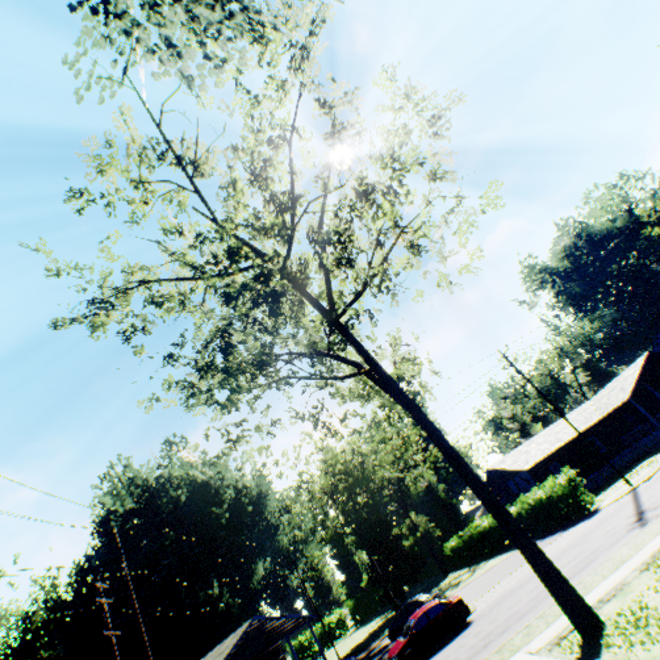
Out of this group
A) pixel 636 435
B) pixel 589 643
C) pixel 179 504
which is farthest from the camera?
pixel 179 504

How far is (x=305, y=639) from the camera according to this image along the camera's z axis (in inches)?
2864

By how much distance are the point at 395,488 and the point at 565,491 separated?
4460 cm

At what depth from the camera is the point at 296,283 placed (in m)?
15.0

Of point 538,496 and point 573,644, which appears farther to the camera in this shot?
point 538,496

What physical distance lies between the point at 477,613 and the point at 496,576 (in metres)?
8.59

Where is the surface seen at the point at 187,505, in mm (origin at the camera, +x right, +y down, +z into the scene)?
(-18996, 23139, 54511)

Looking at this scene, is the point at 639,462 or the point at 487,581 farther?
the point at 639,462

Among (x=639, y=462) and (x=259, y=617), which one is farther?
(x=639, y=462)

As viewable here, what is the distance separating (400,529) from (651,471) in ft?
114

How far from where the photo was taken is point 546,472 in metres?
40.4

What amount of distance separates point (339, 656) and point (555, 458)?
31.0 metres

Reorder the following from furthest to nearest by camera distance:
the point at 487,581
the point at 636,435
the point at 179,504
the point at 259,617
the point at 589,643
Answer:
the point at 179,504, the point at 636,435, the point at 259,617, the point at 487,581, the point at 589,643

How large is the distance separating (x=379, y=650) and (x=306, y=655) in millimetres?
49839

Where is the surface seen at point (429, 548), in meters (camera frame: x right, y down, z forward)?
(13.17, 29.49, 57.28)

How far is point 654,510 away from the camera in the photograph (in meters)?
19.2

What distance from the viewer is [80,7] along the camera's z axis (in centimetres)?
1072

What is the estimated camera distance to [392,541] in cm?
5657

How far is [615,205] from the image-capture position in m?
76.5

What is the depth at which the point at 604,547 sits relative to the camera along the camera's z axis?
61.6 ft

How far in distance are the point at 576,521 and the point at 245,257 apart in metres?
29.6

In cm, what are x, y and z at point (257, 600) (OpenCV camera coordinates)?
(-907, 3297, 5079)

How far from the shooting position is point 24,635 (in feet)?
124
